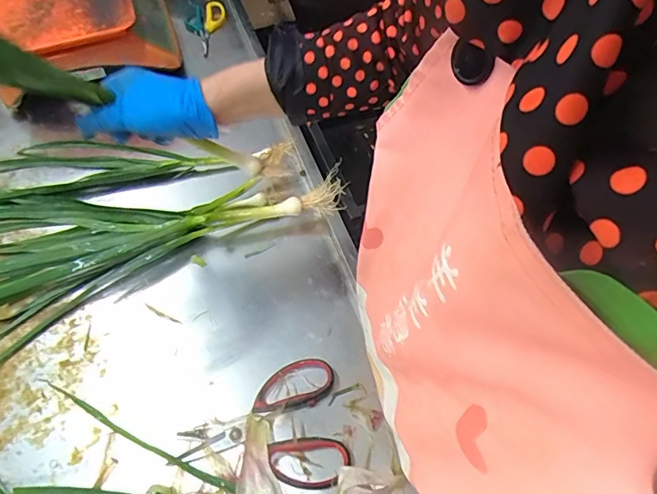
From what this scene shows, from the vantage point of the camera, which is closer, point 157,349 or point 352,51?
point 352,51

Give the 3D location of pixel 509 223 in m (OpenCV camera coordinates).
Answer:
(0.066, -0.008, 0.170)

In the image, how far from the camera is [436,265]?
21.8 centimetres

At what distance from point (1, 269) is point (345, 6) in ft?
2.822

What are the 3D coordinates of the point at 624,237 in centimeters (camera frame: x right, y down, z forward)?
(9.1, -0.3, 14.5)

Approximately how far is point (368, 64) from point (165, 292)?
1.619ft

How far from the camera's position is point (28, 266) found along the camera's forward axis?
0.561 metres

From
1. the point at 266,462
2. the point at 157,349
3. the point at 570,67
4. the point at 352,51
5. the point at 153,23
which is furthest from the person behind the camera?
the point at 153,23

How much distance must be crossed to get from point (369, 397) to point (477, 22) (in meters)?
0.410

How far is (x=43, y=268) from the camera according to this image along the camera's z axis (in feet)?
1.840

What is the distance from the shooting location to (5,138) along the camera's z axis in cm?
73.1

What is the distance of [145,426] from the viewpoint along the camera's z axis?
0.494m

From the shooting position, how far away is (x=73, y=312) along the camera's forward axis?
1.848ft

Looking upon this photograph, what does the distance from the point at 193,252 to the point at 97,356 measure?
171 mm

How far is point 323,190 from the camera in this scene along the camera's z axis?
2.005 ft

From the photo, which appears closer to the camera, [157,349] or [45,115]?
[157,349]

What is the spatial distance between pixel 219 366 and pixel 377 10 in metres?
0.409

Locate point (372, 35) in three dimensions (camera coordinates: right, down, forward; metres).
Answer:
(0.040, -0.193, 0.421)

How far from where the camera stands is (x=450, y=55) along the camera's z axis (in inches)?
9.38

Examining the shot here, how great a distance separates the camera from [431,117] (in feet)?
0.885

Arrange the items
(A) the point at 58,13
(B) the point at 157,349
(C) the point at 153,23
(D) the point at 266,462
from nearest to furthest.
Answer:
(D) the point at 266,462 < (B) the point at 157,349 < (A) the point at 58,13 < (C) the point at 153,23

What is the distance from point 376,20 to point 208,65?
0.503 meters

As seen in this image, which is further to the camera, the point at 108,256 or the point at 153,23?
the point at 153,23
